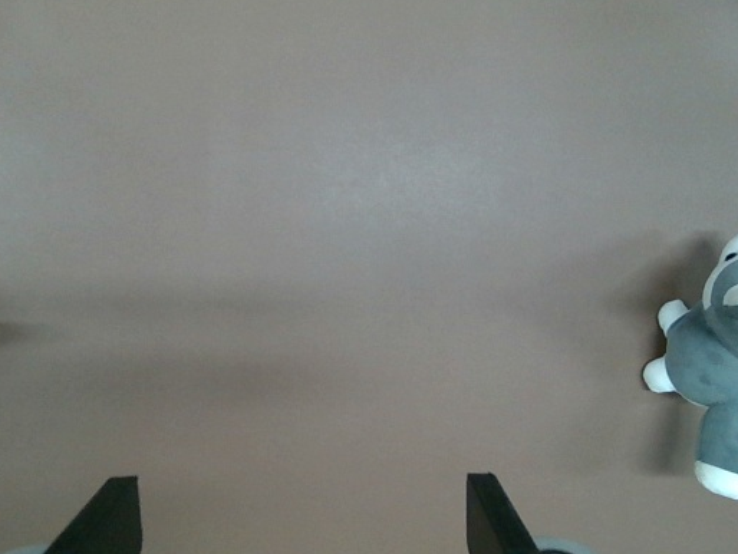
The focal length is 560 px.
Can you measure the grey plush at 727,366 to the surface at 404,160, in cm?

40.0 cm or so.

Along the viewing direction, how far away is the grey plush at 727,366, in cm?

It's roughly 58.4 cm from the lens.

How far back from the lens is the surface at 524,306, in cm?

About 65.6 cm.

